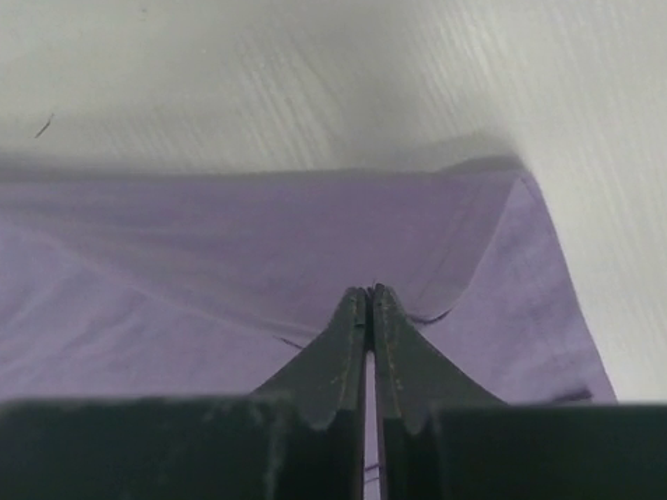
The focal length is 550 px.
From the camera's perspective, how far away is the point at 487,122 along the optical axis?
22.3 cm

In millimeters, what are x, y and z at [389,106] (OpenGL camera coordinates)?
(24, 60, -224)

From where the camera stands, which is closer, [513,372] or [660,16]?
[660,16]

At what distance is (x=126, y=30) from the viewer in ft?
0.738

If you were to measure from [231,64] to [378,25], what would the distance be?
0.062 m

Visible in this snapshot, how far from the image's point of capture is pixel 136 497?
31mm

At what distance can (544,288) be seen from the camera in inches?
9.70

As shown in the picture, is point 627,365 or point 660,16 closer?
point 660,16

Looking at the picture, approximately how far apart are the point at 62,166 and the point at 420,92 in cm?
16.1

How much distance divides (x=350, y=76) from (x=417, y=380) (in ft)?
0.543

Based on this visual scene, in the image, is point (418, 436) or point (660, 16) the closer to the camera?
point (418, 436)

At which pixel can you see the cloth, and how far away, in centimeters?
(206, 256), 25.6 centimeters

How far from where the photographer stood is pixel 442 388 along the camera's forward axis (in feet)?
0.263

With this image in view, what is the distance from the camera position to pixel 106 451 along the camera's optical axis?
1.30 inches

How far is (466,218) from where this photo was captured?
237 mm

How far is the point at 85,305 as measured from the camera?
275 mm

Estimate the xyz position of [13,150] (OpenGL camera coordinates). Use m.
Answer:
(-0.141, 0.044, -0.249)

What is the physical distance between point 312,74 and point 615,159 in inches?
5.29
